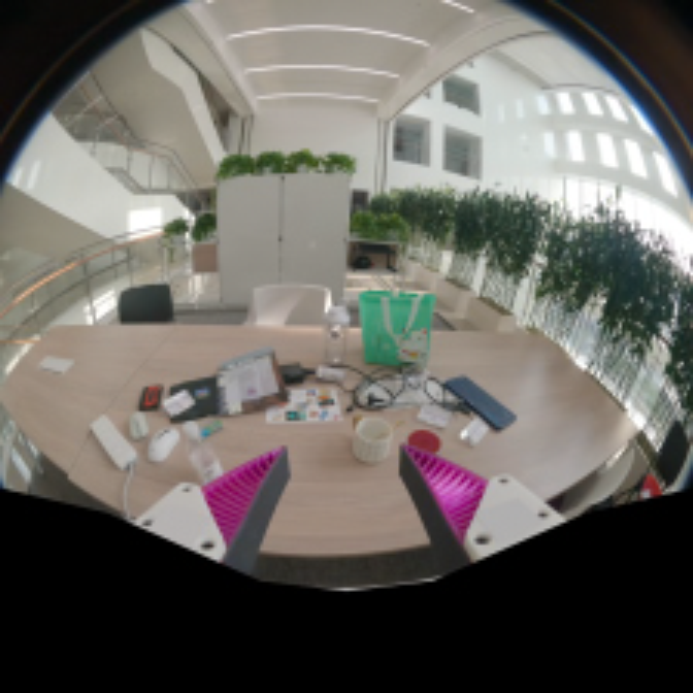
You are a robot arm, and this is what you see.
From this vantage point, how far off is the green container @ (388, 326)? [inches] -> I'd say 35.8 in.
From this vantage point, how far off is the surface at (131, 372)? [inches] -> I'd say 30.4 in.
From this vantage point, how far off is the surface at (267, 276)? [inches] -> I'd say 119.1 in.
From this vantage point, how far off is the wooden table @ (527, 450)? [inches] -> I'd say 24.0 in.
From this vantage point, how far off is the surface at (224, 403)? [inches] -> I'd say 27.7 in.
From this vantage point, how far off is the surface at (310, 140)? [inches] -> I'd say 249.0 in.
